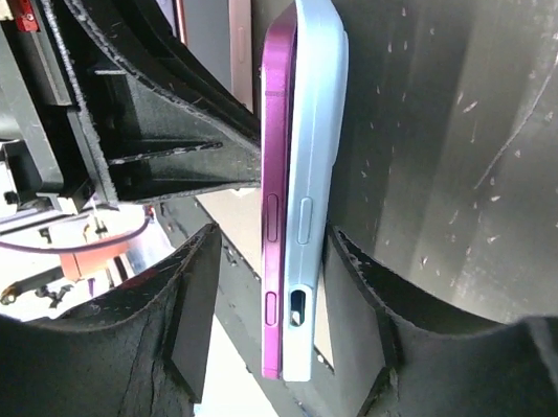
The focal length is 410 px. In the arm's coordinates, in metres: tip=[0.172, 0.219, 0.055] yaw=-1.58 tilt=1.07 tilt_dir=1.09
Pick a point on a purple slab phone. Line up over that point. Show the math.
Purple slab phone: at (274, 183)
Where the gripper would land: (365, 199)
Offset right in the picture ≈ 0.012 m, after correcting for the viewing angle (in raw pixels, the point is left of the landing spot)
Offset up in the picture ≈ 0.026 m
Picture right, in the arm's axes = (cos(yaw), sin(yaw)) = (cos(-1.58), sin(-1.58)) = (-0.009, -1.000)
Picture up, in the arm's axes = (-sin(yaw), cos(yaw)) = (1.000, -0.009)
Move = offset right * picture right + offset up * picture up = 0.012 * (-0.009, -1.000) + 0.026 * (1.000, -0.009) = (0.026, -0.012) m
Target = tip + move = (0.172, 0.219) + (0.026, -0.012) = (0.198, 0.207) m
Length of the move = sqrt(0.026^2 + (-0.012)^2) = 0.029 m
Lined up before moving (within 0.02 m)? 0.029 >= 0.02, so no
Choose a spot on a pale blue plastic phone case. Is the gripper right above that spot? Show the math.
Pale blue plastic phone case: at (314, 131)
Where the gripper would land: (365, 199)
Offset right in the picture ≈ 0.023 m, after correcting for the viewing angle (in raw pixels, the point is left of the landing spot)
Offset up in the picture ≈ 0.045 m
Picture right, in the arm's axes = (cos(yaw), sin(yaw)) = (cos(-1.58), sin(-1.58)) = (-0.009, -1.000)
Picture up, in the arm's axes = (-sin(yaw), cos(yaw)) = (1.000, -0.009)
Move = offset right * picture right + offset up * picture up = 0.023 * (-0.009, -1.000) + 0.045 * (1.000, -0.009) = (0.045, -0.023) m
Target = tip + move = (0.172, 0.219) + (0.045, -0.023) = (0.217, 0.196) m
Length of the move = sqrt(0.045^2 + (-0.023)^2) = 0.051 m
Lined up (within 0.02 m)? 0.051 >= 0.02, so no
